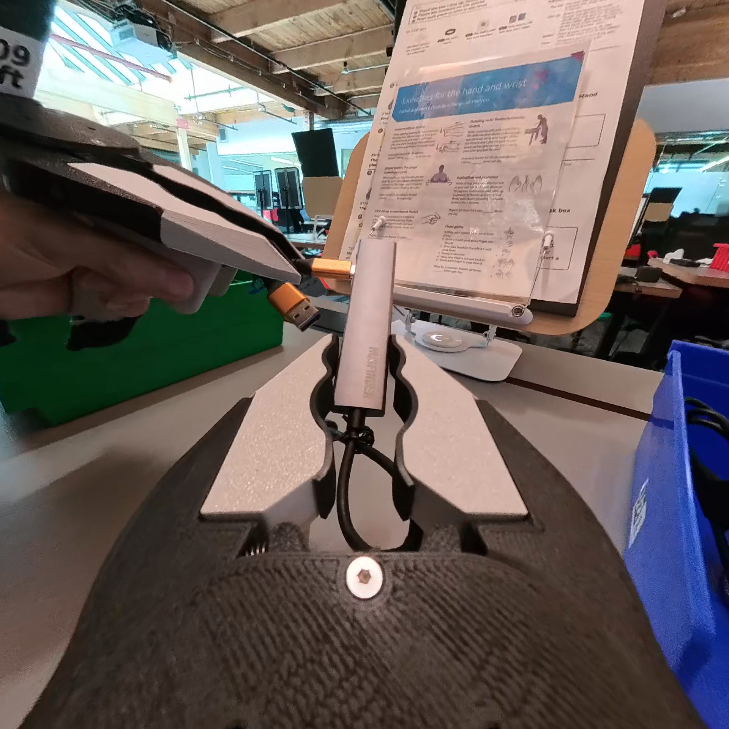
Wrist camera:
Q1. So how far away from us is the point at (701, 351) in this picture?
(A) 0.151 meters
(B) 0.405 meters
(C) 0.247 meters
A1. C

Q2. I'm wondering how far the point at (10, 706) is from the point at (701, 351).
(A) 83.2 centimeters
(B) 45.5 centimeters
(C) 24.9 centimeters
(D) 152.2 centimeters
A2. B

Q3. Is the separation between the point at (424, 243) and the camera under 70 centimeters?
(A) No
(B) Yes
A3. B

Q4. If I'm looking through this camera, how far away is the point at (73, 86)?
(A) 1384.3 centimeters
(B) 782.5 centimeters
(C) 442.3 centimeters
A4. C

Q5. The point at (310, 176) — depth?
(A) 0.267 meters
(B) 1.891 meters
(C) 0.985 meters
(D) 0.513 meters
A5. B

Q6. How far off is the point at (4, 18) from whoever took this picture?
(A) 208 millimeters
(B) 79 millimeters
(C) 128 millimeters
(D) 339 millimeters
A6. C

